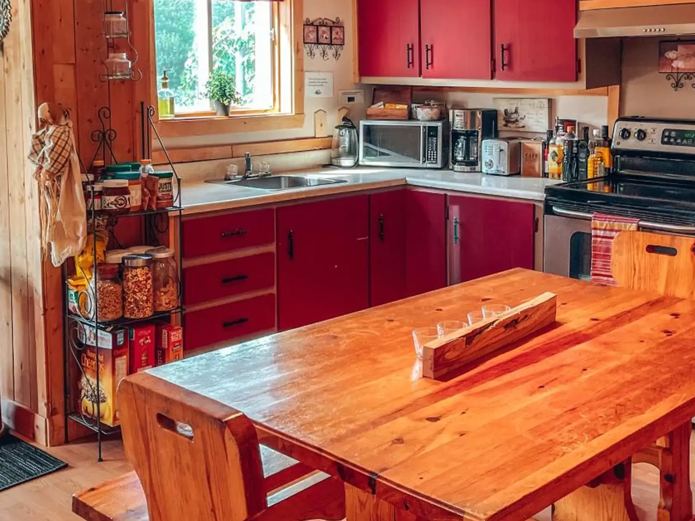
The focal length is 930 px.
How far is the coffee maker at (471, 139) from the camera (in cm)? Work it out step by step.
Opposite edges: (473, 108), (473, 171)
Real size ≈ 34.8 cm
Size in the image = 171 − 108 = 63 px
Depth = focal length × real size / size in the image = 930 × 34.8 / 63 = 513.7 cm
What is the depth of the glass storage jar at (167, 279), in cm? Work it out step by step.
Opposite edges: (164, 247), (167, 311)
Real size ≈ 25.5 cm
Size in the image = √((167 − 164)² + (311 − 247)²) = 64 px
Depth = focal length × real size / size in the image = 930 × 25.5 / 64 = 370.5 cm
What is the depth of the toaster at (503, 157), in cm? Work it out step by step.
Opposite edges: (480, 157), (521, 157)
Real size ≈ 22.1 cm
Size in the image = 521 − 480 = 41 px
Depth = focal length × real size / size in the image = 930 × 22.1 / 41 = 501.3 cm
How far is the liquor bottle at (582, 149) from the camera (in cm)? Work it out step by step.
Opposite edges: (584, 125), (579, 181)
Real size ≈ 28.3 cm
Size in the image = √((584 − 579)² + (181 − 125)²) = 56 px
Depth = focal length × real size / size in the image = 930 × 28.3 / 56 = 470.0 cm
